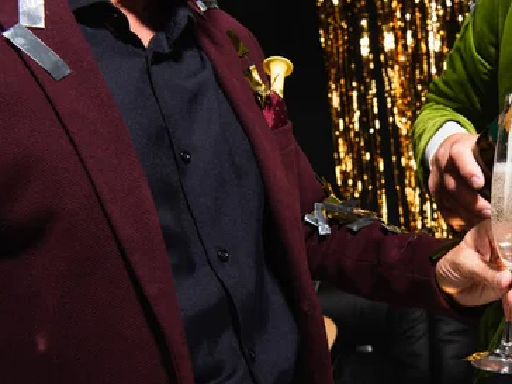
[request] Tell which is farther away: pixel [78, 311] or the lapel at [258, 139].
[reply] Of pixel [78, 311] and the lapel at [258, 139], the more distant from the viewpoint is the lapel at [258, 139].
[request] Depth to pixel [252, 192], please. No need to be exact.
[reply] The distance between the lens and pixel [252, 192] is 99 cm.
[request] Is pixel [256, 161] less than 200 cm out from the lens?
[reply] Yes.
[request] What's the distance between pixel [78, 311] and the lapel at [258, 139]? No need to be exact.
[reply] A straight line from pixel [78, 311] to the lapel at [258, 139] would be 25 cm long.
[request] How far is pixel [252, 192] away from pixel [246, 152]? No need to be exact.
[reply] The Euclidean distance from pixel [252, 192] to pixel [246, 152] measures 4 cm.
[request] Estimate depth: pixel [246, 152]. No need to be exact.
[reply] From the viewpoint of this photo, pixel [246, 152] is 100 cm away.
